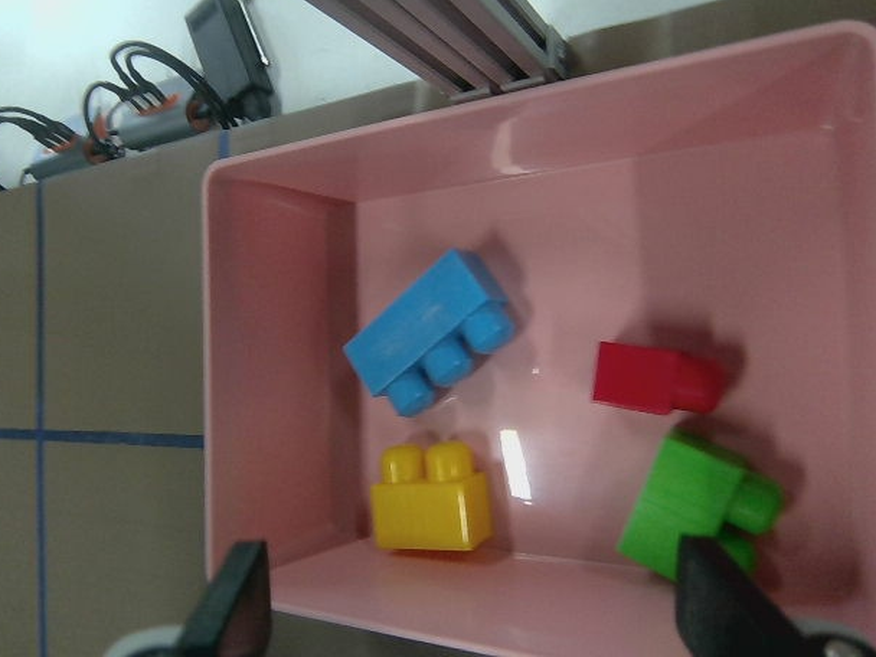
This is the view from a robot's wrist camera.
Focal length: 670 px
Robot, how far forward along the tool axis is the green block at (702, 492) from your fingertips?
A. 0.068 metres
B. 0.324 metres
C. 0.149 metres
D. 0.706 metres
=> C.
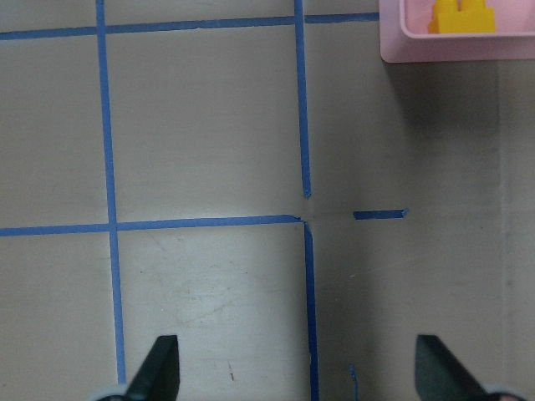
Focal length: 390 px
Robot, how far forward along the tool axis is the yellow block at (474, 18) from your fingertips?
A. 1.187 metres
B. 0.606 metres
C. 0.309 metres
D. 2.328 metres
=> C.
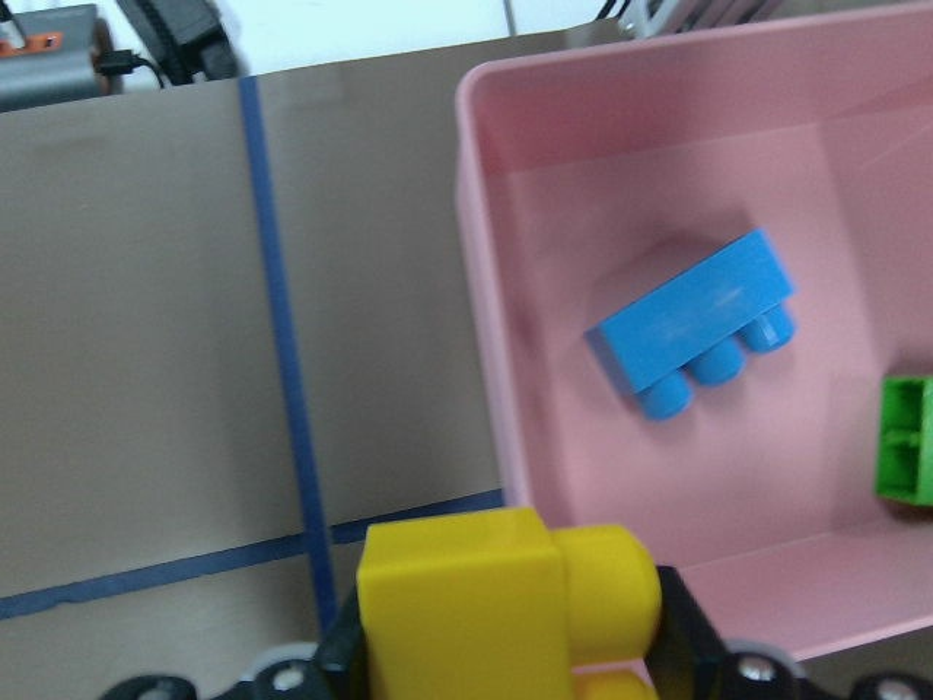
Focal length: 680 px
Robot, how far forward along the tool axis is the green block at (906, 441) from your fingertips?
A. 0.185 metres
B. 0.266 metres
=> A.
